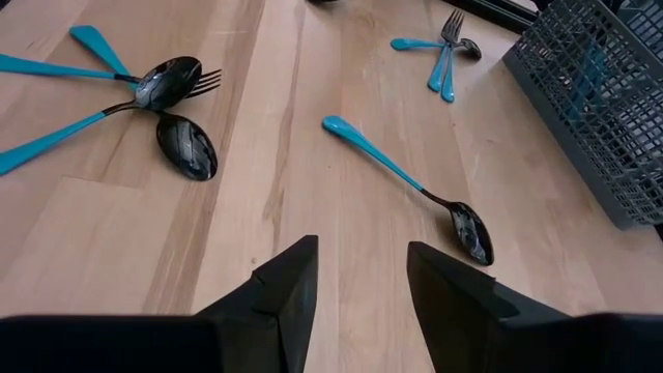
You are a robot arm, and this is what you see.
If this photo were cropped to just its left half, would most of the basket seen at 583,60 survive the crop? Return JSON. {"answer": "no"}
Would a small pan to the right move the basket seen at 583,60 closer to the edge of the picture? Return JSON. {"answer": "no"}
